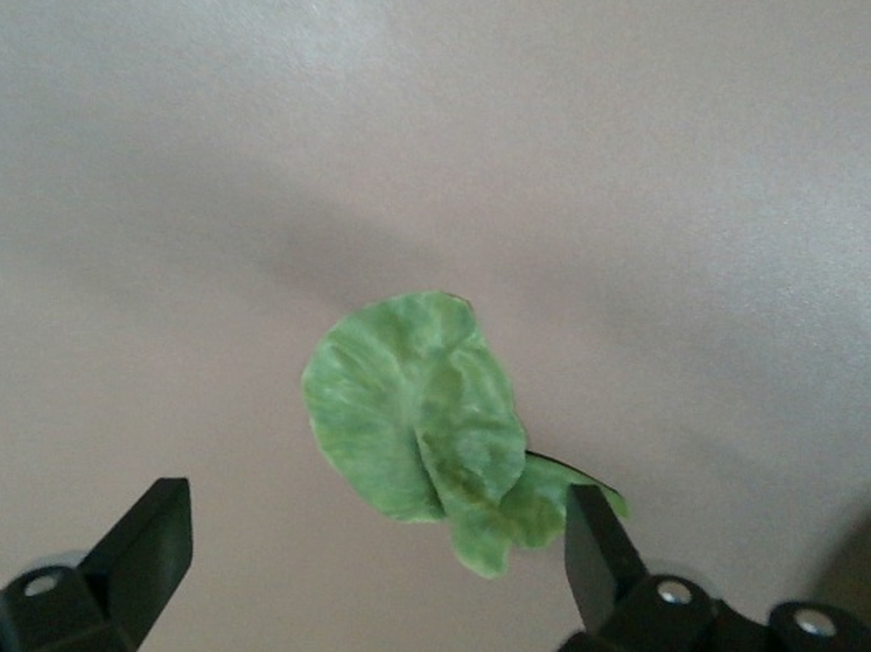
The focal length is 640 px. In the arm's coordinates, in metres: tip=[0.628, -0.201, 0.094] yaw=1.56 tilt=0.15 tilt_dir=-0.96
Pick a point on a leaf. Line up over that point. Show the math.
Leaf: at (409, 397)
Spot straight below the gripper: (423, 384)
Error right in the image ≈ -0.007 m
Error up in the image ≈ -0.006 m
Image right, in the arm's axes = (cos(yaw), sin(yaw)) = (cos(1.56), sin(1.56)) = (0.011, 1.000)
Image up, in the arm's axes = (-sin(yaw), cos(yaw)) = (-1.000, 0.011)
Move = error right × image right + error up × image up = -0.007 × (0.011, 1.000) + (-0.006) × (-1.000, 0.011) = (0.006, -0.007) m
Goal = tip + move = (0.628, -0.201) + (0.006, -0.007) = (0.634, -0.208) m
Length of the move = √(0.006² + (-0.007)²) = 0.009 m
Lined up already (within 0.02 m)? 0.009 < 0.02, so yes
